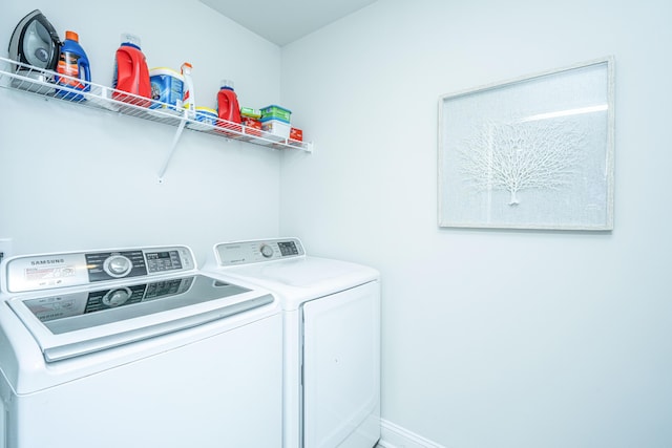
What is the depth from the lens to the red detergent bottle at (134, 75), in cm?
138.7
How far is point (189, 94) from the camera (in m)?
1.533
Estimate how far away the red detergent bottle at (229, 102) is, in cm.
184.6
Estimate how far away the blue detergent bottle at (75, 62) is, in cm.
124.6
